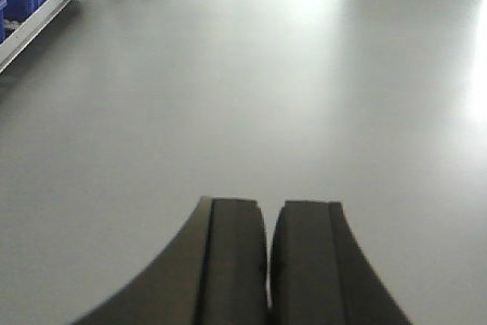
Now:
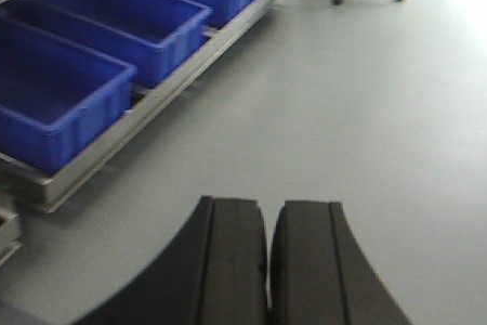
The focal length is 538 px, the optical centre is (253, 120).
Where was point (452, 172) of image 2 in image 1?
[268, 111]
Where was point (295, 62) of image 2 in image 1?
[115, 45]
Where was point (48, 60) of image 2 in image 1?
out of view
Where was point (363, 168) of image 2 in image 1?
[194, 122]
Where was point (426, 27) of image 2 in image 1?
[227, 0]
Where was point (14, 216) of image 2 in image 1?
out of view
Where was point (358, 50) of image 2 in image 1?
[172, 27]
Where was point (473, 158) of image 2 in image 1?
[282, 97]
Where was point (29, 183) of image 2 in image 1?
out of view
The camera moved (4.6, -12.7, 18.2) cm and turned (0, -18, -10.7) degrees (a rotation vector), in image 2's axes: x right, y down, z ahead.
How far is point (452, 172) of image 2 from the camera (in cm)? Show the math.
Same point in image 1: (268, 111)
Lens distortion: small
Without the rotation = (268, 111) rotated by (0, 18, 10.7) degrees = (445, 130)
Shift in y = 130 - 172 = -42 px
Pixels from centre = 130 - 120 = 10 px
Depth = (focal length * move down - pixels from centre * move ahead) / shift = (538 * (-12.7) - 10 * 18.2) / (-42) = (-6832.6 - 182) / (-42) = -7014.6 / (-42) = 167.0 cm
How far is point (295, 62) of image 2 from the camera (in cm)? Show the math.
Same point in image 1: (115, 45)
Lens distortion: small
Without the rotation = (115, 45) rotated by (0, 18, 10.7) degrees = (302, 39)
Shift in y = 39 - 62 = -23 px
Pixels from centre = 39 - 120 = -81 px
Depth = (focal length * move down - pixels from centre * move ahead) / shift = (538 * (-12.7) - (-81) * 18.2) / (-23) = (-6832.6 - (-1474.2)) / (-23) = -5358.4 / (-23) = 233.0 cm
